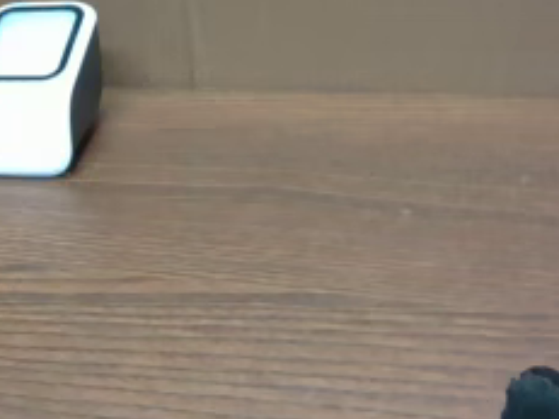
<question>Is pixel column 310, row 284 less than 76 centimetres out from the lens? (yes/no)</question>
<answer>Yes</answer>
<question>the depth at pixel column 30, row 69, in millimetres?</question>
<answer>517 millimetres</answer>
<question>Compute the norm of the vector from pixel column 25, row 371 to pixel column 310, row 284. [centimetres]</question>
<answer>15.2 centimetres</answer>
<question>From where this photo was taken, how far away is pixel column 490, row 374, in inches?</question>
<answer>14.7 inches</answer>
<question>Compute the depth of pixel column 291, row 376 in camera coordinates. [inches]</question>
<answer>14.5 inches</answer>
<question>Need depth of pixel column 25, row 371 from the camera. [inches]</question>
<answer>14.5 inches</answer>
